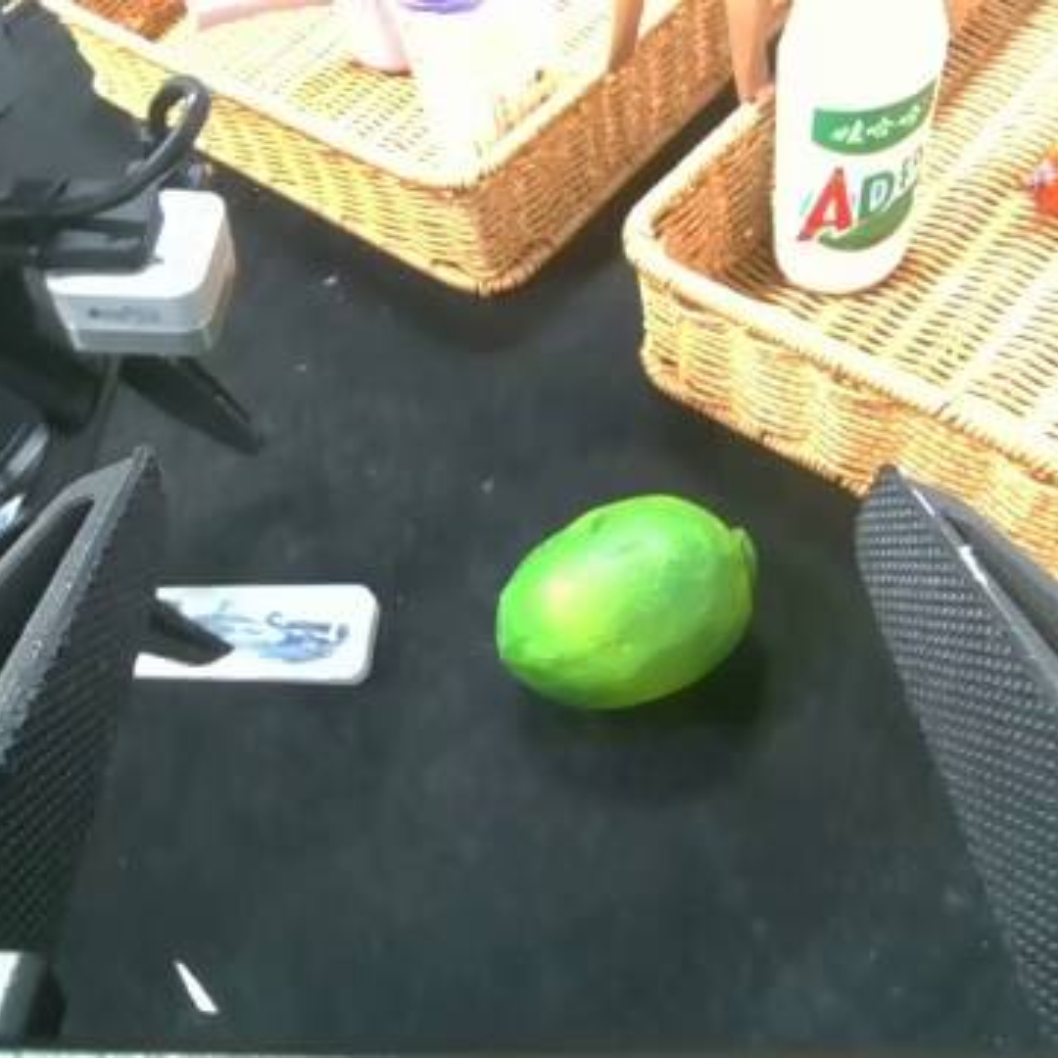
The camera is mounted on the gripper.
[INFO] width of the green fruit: 8 cm
